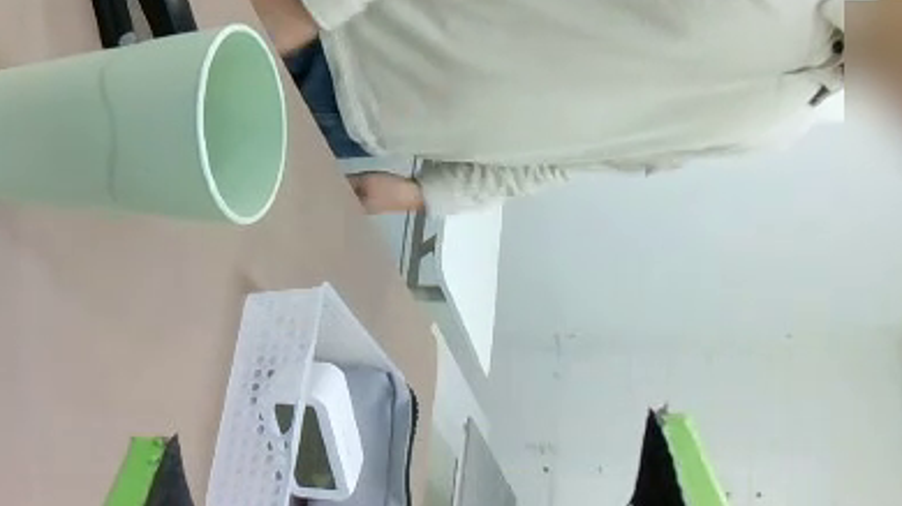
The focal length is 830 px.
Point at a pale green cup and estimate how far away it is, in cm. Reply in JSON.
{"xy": [167, 125], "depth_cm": 32.6}
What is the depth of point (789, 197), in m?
3.136
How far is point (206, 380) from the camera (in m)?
0.650
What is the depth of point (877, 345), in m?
3.599
